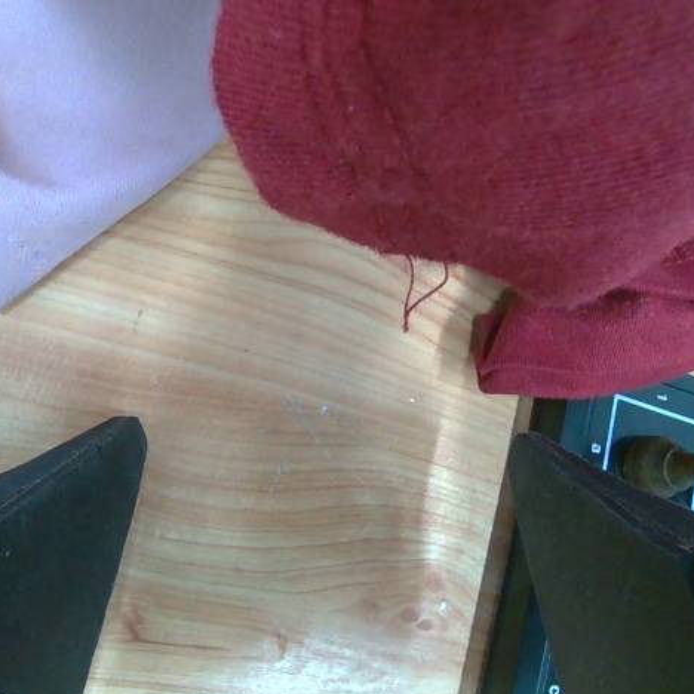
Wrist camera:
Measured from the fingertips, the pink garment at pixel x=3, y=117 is 100 millimeters away.
